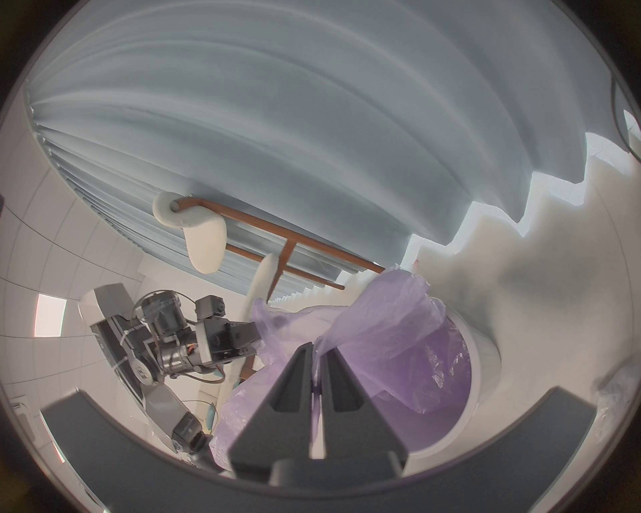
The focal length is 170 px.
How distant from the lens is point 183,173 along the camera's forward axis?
1.178 ft

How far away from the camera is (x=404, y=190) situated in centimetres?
31.7

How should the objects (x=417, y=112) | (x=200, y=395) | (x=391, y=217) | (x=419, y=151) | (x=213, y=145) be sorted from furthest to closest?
(x=200, y=395), (x=391, y=217), (x=213, y=145), (x=419, y=151), (x=417, y=112)

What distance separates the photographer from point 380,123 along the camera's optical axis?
0.864 feet

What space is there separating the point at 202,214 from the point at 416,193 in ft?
1.61

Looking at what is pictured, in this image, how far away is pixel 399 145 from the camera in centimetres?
28.3

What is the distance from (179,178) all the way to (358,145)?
1.542ft

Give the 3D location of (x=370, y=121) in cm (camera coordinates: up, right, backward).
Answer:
(24.8, 9.5, -26.1)

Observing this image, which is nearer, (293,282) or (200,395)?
(293,282)

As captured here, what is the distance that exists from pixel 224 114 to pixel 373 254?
1.682 feet

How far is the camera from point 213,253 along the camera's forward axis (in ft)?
2.01

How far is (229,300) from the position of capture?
2.74 meters

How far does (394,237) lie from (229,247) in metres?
0.62

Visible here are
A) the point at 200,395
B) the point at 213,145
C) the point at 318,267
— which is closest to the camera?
the point at 213,145

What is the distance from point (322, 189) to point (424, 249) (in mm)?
365

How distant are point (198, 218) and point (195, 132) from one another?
0.778 ft

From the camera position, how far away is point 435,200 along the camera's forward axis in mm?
333

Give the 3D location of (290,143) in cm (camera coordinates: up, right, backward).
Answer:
(20.6, -5.3, -27.8)

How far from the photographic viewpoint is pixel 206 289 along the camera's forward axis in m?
2.70

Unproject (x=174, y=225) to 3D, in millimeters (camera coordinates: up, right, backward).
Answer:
(66, -303, -294)

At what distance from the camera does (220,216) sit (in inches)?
17.13

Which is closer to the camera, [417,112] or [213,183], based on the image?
[417,112]

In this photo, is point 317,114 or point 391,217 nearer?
point 317,114
